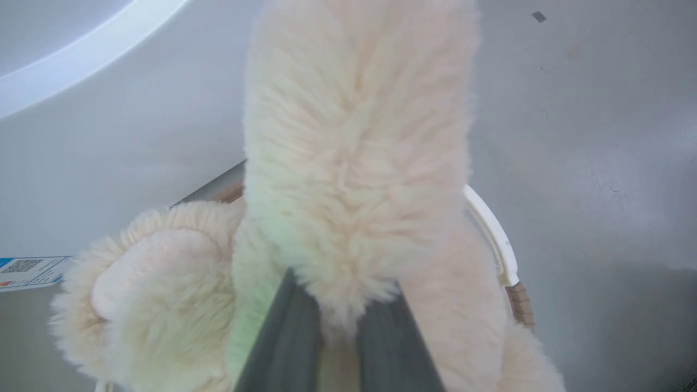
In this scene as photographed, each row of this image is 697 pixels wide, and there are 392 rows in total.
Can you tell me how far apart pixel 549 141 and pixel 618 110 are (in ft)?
0.42

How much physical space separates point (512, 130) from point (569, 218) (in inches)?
5.62

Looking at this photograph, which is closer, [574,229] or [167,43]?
[167,43]

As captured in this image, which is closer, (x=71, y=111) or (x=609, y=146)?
(x=71, y=111)

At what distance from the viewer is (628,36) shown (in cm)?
40.5

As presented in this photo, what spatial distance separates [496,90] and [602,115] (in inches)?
6.26

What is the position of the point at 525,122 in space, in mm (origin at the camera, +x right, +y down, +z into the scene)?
(265, -99, 385)

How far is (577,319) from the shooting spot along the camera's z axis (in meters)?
0.32

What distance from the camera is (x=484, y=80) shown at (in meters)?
0.41

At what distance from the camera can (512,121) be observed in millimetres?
387

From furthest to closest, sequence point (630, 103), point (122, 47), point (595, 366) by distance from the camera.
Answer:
point (630, 103) > point (595, 366) > point (122, 47)

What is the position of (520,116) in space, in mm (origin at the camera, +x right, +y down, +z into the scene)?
(261, -109, 388)

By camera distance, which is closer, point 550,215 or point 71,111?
point 71,111

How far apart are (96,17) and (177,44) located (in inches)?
1.81

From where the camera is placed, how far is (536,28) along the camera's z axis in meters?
0.42

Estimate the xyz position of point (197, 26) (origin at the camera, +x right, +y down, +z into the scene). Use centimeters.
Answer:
(-9.9, -11.0, 17.5)

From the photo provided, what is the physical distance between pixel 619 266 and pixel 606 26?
1.278 ft

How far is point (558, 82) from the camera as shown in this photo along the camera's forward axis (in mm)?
396

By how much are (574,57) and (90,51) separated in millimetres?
593

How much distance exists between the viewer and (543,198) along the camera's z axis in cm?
35.7

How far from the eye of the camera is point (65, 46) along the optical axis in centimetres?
15.6

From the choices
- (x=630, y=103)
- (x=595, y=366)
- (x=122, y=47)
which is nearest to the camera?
(x=122, y=47)

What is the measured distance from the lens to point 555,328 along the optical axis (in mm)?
319
